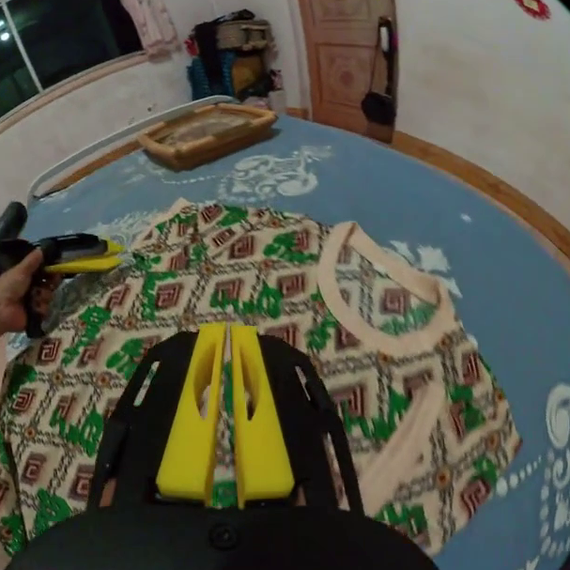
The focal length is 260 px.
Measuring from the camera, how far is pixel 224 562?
3.0 centimetres

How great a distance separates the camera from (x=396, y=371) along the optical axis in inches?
12.55

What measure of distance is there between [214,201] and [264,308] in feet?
1.149

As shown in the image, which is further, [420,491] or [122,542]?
[420,491]

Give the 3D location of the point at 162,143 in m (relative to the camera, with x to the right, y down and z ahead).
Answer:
(-0.393, -0.514, 0.802)

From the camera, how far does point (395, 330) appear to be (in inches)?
14.13

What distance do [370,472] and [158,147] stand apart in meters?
0.969

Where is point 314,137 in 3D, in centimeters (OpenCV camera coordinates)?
(11.5, -49.9, 84.8)

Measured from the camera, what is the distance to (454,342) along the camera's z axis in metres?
0.340

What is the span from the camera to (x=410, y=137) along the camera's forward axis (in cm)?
224.3

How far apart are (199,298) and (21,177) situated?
11.230 feet

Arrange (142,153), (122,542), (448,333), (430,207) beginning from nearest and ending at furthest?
(122,542)
(448,333)
(430,207)
(142,153)

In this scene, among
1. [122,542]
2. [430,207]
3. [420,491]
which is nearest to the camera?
[122,542]

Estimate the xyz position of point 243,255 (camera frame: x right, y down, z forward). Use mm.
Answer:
(-72, -52, 465)

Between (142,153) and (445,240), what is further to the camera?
(142,153)

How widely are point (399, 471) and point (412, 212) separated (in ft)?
1.613

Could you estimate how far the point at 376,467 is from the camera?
0.789 ft

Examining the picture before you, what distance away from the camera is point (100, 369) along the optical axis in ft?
1.049

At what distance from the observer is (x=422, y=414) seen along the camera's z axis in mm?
279

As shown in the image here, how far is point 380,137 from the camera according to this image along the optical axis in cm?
247.7

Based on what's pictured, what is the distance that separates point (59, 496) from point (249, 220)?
1.856 feet

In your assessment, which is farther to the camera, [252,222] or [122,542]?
[252,222]

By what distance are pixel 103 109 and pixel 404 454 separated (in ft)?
12.315
